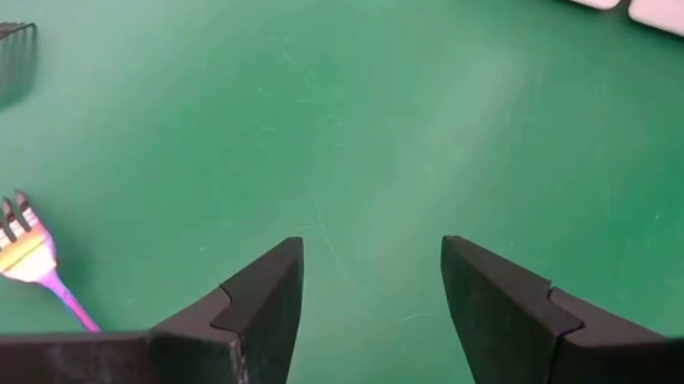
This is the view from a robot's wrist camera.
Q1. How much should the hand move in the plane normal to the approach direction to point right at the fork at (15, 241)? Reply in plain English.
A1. It's 0.157 metres left and 0.026 metres down.

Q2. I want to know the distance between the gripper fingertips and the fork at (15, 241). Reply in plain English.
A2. Close to 0.171 metres.

